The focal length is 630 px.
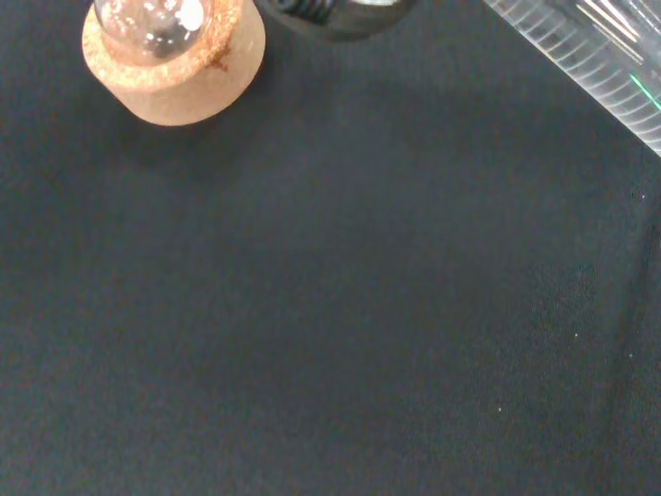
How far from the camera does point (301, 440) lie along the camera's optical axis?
23.3 cm

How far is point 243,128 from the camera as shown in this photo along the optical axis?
288 millimetres

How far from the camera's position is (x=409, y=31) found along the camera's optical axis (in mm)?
284

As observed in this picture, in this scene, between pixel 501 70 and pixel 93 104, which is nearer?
pixel 501 70

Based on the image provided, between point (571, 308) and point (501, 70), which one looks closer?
point (571, 308)

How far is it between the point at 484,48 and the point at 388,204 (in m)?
0.081

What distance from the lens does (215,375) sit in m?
0.250

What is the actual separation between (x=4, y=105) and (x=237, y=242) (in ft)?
0.522

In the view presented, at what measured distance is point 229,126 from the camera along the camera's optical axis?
0.290m

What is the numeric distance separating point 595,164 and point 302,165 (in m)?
0.118

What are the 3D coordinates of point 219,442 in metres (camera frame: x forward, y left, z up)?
(0.240, 0.043, -0.073)

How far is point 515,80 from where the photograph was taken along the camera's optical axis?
0.263 m

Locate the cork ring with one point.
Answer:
(177, 67)

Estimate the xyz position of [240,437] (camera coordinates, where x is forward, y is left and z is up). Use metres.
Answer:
(0.239, 0.035, -0.071)

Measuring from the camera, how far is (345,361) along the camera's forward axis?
23.9 cm

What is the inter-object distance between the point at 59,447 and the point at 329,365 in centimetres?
11.5

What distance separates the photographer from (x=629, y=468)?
0.205 metres

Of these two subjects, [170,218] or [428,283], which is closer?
[428,283]
